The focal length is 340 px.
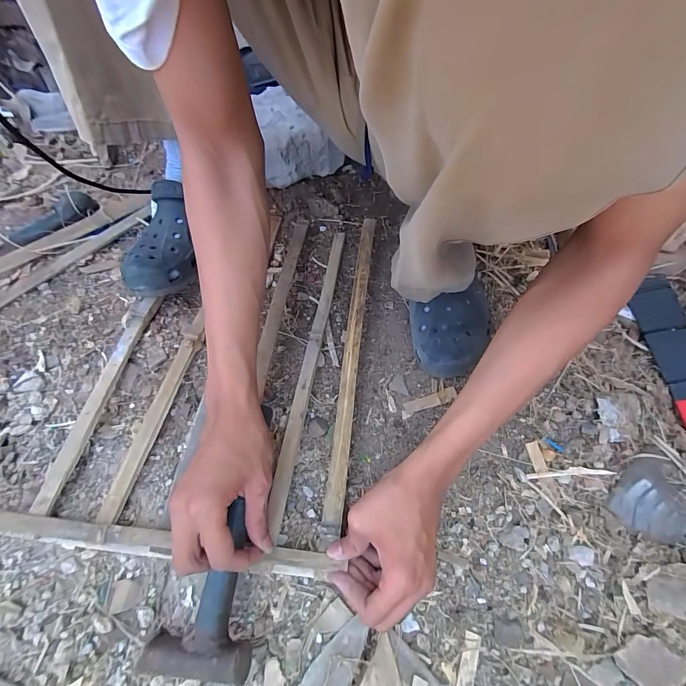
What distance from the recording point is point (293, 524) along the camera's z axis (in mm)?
361

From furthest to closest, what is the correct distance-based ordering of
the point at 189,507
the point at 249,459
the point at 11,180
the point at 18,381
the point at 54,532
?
the point at 11,180, the point at 18,381, the point at 54,532, the point at 249,459, the point at 189,507

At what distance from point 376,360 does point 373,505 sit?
21.1 cm

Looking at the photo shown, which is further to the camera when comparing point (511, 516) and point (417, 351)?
point (417, 351)

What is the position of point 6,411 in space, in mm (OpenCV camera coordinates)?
(-415, 87, 445)

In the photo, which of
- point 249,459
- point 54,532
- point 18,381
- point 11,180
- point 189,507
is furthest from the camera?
point 11,180

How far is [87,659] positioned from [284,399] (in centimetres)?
29.2

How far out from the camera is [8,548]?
356 millimetres

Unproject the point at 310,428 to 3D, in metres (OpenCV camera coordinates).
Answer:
(-0.038, 0.106, 0.410)

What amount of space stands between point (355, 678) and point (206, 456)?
0.786 ft

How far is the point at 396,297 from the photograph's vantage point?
20.91 inches

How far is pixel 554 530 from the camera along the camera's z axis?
1.100 feet

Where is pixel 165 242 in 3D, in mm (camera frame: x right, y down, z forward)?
(-235, -134, 481)

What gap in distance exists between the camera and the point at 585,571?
31.4 centimetres

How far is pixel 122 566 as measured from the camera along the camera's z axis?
0.346m

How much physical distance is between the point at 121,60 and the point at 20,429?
0.441 meters

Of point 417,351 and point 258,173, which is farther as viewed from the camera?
point 417,351

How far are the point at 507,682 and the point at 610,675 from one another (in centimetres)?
8.9

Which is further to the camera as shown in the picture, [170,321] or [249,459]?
[170,321]

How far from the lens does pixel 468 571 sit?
0.325m

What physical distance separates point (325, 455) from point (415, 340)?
192mm

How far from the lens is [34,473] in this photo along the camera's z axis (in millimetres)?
406

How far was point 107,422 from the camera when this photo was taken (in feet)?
1.437
